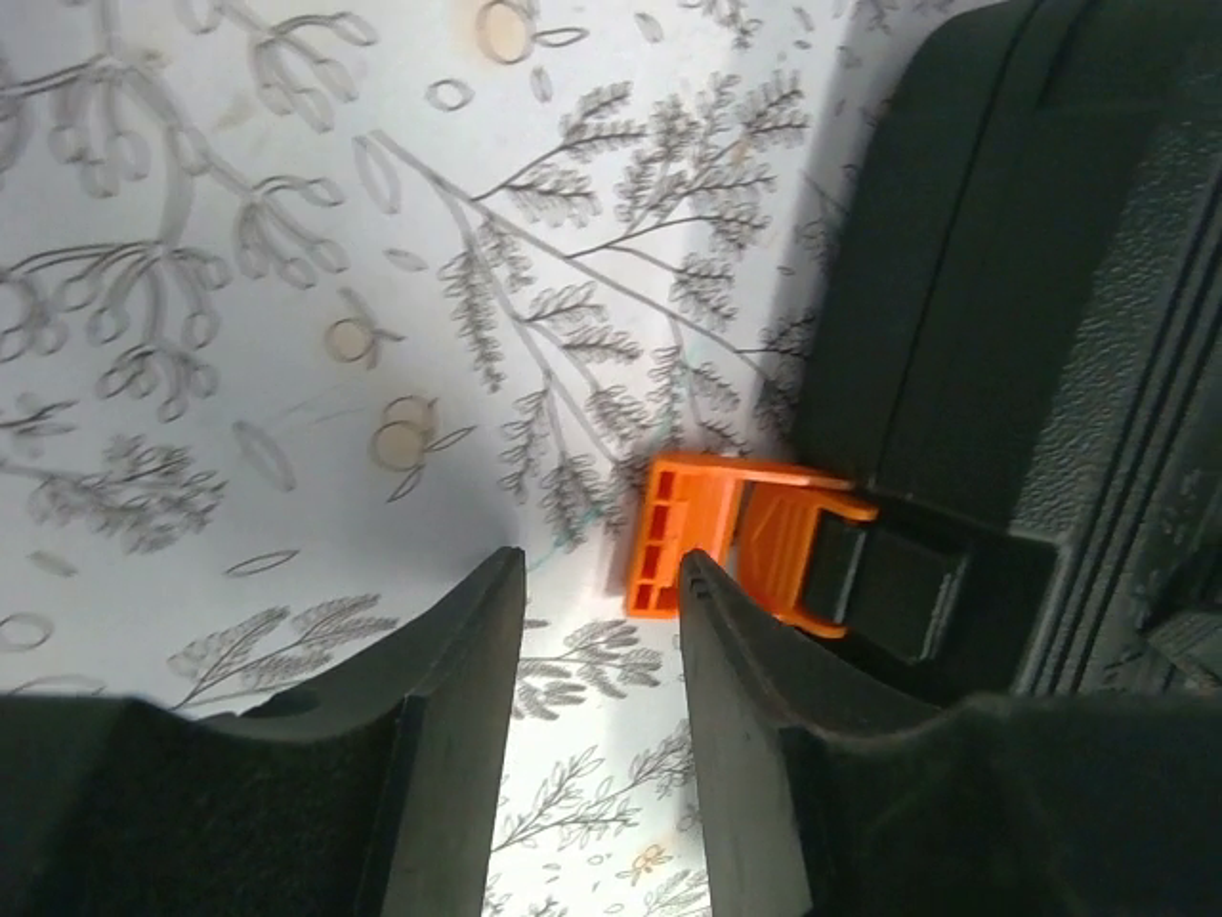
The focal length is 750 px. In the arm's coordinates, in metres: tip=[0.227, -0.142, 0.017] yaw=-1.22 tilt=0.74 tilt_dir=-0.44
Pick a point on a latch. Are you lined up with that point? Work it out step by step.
Latch: at (736, 545)
Going straight down, the gripper lands at: (574, 542)
Offset right in the picture ≈ 0.039 m
Offset up in the picture ≈ -0.009 m
Picture right, in the arm's axes = (cos(yaw), sin(yaw)) = (cos(-1.22), sin(-1.22)) = (0.344, -0.939)
Picture up, in the arm's axes = (-sin(yaw), cos(yaw)) = (0.939, 0.344)
Move = offset right × picture right + offset up × picture up = 0.039 × (0.344, -0.939) + (-0.009) × (0.939, 0.344) = (0.005, -0.040) m
Target = tip + move = (0.227, -0.142) + (0.005, -0.040) = (0.232, -0.182) m
Length of the move = √(0.005² + (-0.040)²) = 0.040 m
Lined up (within 0.02 m)? 0.040 ≥ 0.02, so no
